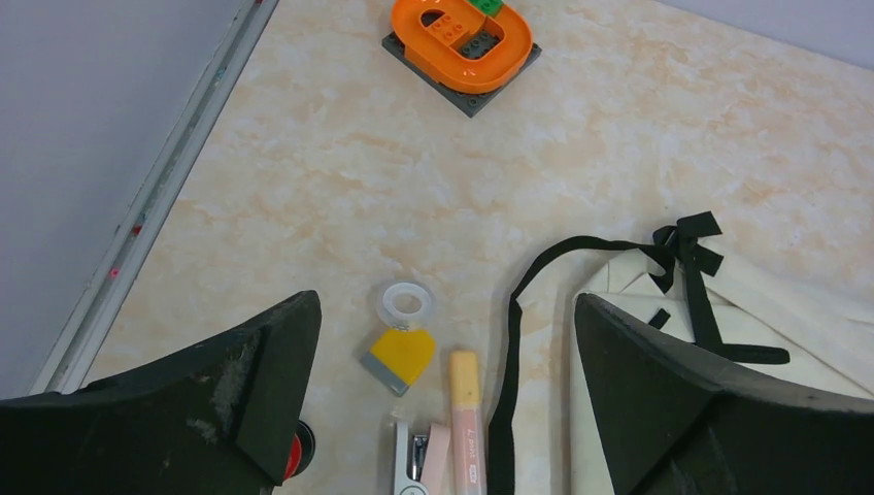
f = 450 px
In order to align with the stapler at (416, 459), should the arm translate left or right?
left
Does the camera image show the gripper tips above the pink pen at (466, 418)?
yes
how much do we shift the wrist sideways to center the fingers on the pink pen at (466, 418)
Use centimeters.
right by 1.7 centimeters
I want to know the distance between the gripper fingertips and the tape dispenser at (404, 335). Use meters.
~0.215 meters
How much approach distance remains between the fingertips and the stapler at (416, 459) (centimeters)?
~0.9 centimeters
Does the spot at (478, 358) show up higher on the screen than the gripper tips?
no
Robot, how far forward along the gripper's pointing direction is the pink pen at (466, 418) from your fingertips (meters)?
~0.040 meters
